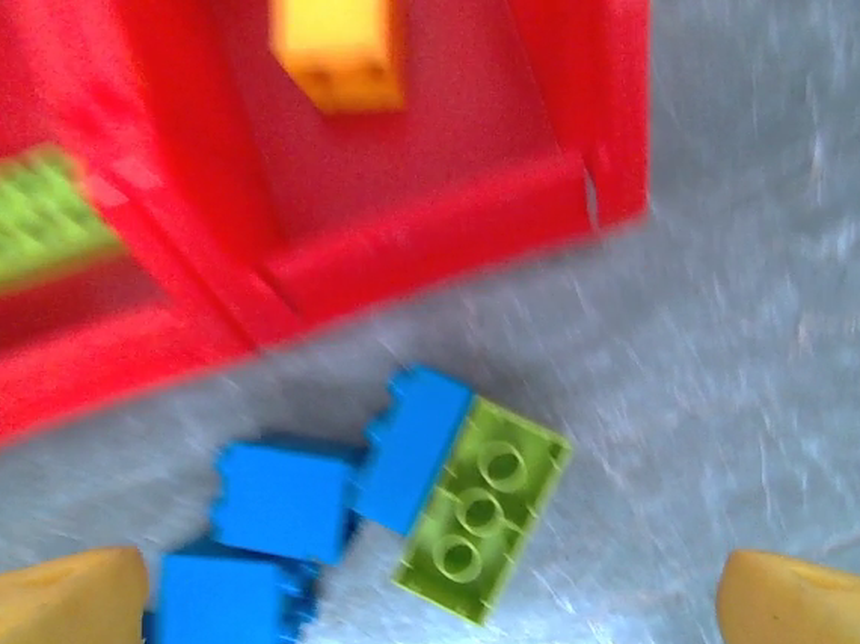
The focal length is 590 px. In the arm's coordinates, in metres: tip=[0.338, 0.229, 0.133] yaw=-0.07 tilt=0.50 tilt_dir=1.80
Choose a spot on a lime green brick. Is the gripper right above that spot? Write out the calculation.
Lime green brick: at (506, 463)
Where the gripper would land: (480, 476)
Offset right in the image ~ 0.008 m
Offset up in the image ~ 0.004 m
Image right, in the arm's axes = (cos(yaw), sin(yaw)) = (cos(-0.07), sin(-0.07)) = (0.998, -0.070)
Image up, in the arm's axes = (-sin(yaw), cos(yaw)) = (0.070, 0.998)
Move = offset right * image right + offset up * image up = 0.008 * (0.998, -0.070) + 0.004 * (0.070, 0.998) = (0.008, 0.003) m
Goal = tip + move = (0.338, 0.229) + (0.008, 0.003) = (0.346, 0.232) m
Distance to move = sqrt(0.008**2 + 0.003**2) = 0.009 m
Lined up (within 0.02 m)? 0.009 < 0.02, so yes
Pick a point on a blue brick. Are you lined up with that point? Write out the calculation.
Blue brick: at (234, 604)
Where the gripper would land: (480, 476)
Offset right in the image ~ -0.075 m
Offset up in the image ~ -0.038 m
Image right, in the arm's axes = (cos(yaw), sin(yaw)) = (cos(-0.07), sin(-0.07)) = (0.998, -0.070)
Image up, in the arm's axes = (-sin(yaw), cos(yaw)) = (0.070, 0.998)
Move = offset right * image right + offset up * image up = -0.075 * (0.998, -0.070) + (-0.038) * (0.070, 0.998) = (-0.078, -0.033) m
Goal = tip + move = (0.338, 0.229) + (-0.078, -0.033) = (0.260, 0.196) m
Distance to move = sqrt((-0.078)**2 + (-0.033)**2) = 0.085 m
Lined up (within 0.02 m)? 0.085 >= 0.02, so no
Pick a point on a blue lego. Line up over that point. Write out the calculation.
Blue lego: at (412, 438)
Where the gripper would land: (480, 476)
Offset right in the image ~ -0.019 m
Offset up in the image ~ 0.014 m
Image right, in the arm's axes = (cos(yaw), sin(yaw)) = (cos(-0.07), sin(-0.07)) = (0.998, -0.070)
Image up, in the arm's axes = (-sin(yaw), cos(yaw)) = (0.070, 0.998)
Move = offset right * image right + offset up * image up = -0.019 * (0.998, -0.070) + 0.014 * (0.070, 0.998) = (-0.018, 0.015) m
Goal = tip + move = (0.338, 0.229) + (-0.018, 0.015) = (0.320, 0.244) m
Distance to move = sqrt((-0.018)**2 + 0.015**2) = 0.023 m
Lined up before the move (within 0.02 m)? 0.023 >= 0.02, so no
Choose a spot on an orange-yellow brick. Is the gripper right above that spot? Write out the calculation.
Orange-yellow brick: at (338, 46)
Where the gripper would land: (480, 476)
Offset right in the image ~ -0.039 m
Offset up in the image ~ 0.127 m
Image right, in the arm's axes = (cos(yaw), sin(yaw)) = (cos(-0.07), sin(-0.07)) = (0.998, -0.070)
Image up, in the arm's axes = (-sin(yaw), cos(yaw)) = (0.070, 0.998)
Move = offset right * image right + offset up * image up = -0.039 * (0.998, -0.070) + 0.127 * (0.070, 0.998) = (-0.030, 0.129) m
Goal = tip + move = (0.338, 0.229) + (-0.030, 0.129) = (0.308, 0.358) m
Distance to move = sqrt((-0.030)**2 + 0.129**2) = 0.132 m
Lined up (within 0.02 m)? 0.132 >= 0.02, so no
